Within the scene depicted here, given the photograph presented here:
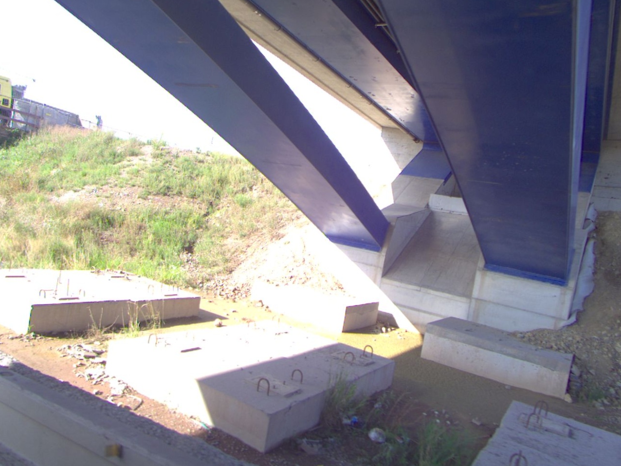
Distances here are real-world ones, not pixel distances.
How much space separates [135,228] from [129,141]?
763 cm

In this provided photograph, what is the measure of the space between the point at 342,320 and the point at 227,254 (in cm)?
604

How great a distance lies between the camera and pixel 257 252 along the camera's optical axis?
1700 centimetres

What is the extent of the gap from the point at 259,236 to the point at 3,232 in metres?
8.04

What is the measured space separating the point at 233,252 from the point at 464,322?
8.30m

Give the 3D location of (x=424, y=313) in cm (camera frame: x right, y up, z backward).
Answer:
(332, -225, -1393)

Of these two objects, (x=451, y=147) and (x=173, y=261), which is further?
(x=173, y=261)

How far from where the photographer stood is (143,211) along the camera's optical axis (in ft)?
59.8

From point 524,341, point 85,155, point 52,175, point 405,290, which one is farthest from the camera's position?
point 85,155

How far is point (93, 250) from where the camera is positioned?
15.0 meters

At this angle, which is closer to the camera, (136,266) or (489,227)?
(489,227)

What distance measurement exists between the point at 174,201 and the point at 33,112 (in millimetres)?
16992

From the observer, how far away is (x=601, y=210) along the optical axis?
1785cm

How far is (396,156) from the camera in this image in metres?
23.0

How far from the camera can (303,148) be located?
1024 centimetres

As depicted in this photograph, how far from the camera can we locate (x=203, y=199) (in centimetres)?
2066

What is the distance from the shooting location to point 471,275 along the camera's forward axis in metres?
14.2

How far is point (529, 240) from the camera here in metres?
10.8

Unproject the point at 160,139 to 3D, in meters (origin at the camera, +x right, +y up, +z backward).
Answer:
(-7.70, 4.63, -24.73)

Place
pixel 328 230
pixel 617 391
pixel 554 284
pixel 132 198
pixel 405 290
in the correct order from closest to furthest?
pixel 617 391 → pixel 554 284 → pixel 405 290 → pixel 328 230 → pixel 132 198

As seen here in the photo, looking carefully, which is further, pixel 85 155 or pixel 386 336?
pixel 85 155

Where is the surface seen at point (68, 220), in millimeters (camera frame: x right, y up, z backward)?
(-8127, 388, -16114)

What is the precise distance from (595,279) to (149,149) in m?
19.6
